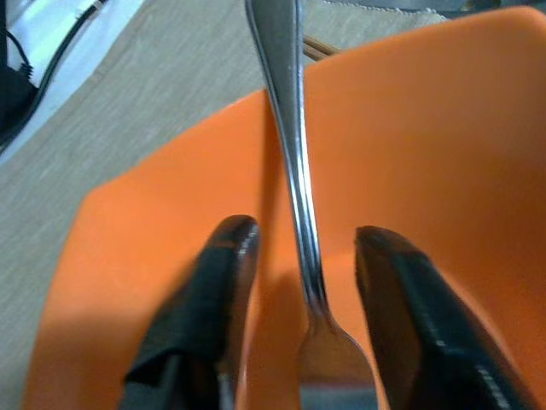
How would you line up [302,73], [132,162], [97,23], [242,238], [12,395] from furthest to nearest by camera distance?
[97,23] > [132,162] > [12,395] > [302,73] > [242,238]

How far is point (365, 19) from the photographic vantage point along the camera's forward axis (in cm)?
21.4

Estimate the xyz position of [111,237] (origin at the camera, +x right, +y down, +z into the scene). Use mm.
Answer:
(-64, 12, 132)

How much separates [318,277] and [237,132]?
2.31 inches

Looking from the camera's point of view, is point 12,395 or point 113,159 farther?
point 113,159

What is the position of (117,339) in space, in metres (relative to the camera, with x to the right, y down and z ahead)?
(-0.057, 0.047, 0.123)

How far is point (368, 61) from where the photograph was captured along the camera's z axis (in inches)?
4.22

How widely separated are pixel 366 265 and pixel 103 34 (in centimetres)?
36.1

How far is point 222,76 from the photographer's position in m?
0.24

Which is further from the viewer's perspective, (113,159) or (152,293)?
(113,159)

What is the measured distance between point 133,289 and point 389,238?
97mm

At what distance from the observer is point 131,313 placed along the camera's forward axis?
0.13 meters

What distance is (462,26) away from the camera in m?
0.09

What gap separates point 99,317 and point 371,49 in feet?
0.42

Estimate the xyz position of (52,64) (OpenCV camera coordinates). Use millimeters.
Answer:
(-216, -136, 330)

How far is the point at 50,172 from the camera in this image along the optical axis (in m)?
0.26

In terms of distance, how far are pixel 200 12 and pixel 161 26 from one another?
39mm

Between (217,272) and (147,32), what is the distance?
11.70 inches

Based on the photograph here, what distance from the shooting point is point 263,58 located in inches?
4.65

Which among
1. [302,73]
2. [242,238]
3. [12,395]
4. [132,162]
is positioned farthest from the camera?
[132,162]

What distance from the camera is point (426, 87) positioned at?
0.345ft

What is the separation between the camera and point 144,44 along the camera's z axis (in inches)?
11.49

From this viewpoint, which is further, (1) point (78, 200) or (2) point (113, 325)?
(1) point (78, 200)
